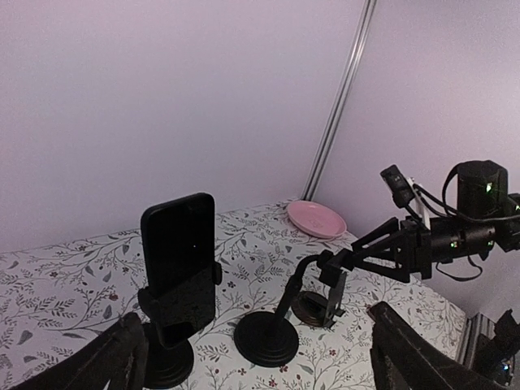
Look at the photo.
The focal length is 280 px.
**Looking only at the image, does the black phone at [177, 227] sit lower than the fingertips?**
no

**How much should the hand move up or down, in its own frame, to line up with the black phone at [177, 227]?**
down by 1.1 inches

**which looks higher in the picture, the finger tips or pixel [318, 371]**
the finger tips

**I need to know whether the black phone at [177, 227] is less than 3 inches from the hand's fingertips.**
no

